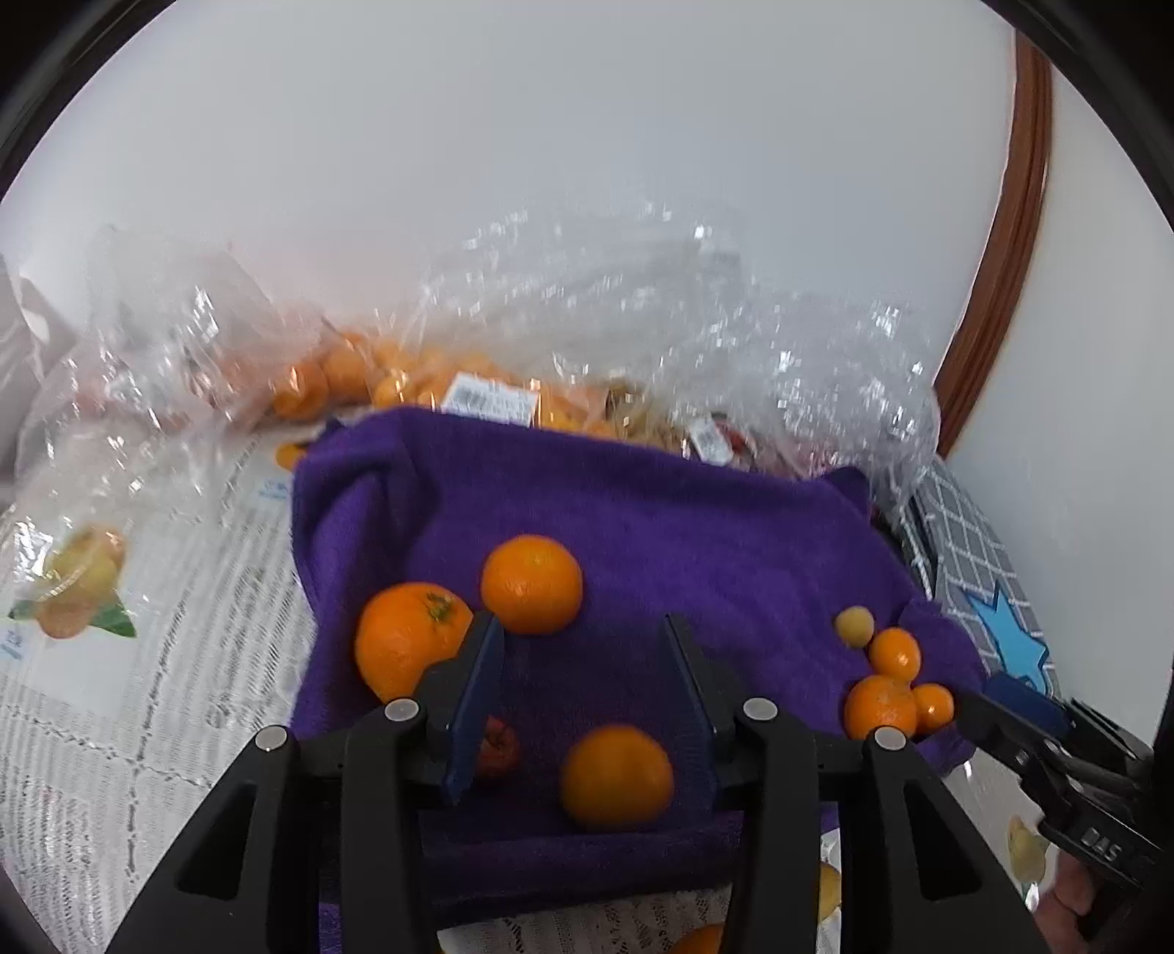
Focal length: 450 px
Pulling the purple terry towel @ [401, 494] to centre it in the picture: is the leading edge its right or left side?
Right.

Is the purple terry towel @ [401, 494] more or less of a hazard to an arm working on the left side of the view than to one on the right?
More.

